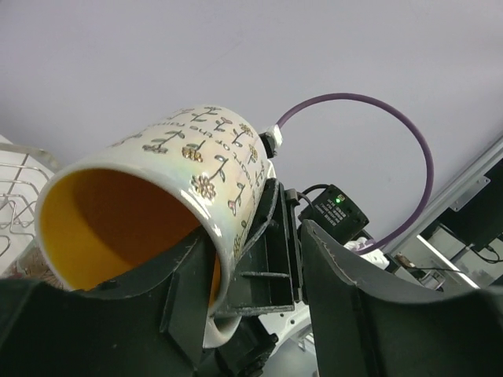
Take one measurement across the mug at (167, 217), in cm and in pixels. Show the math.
Real size ≈ 8.9 cm
Edges: (41, 192), (247, 234)
Size in pixels = √((247 - 41)² + (234 - 192)²) = 210 px
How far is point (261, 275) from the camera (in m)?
0.208
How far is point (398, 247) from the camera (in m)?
0.753
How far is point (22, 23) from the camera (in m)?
0.631
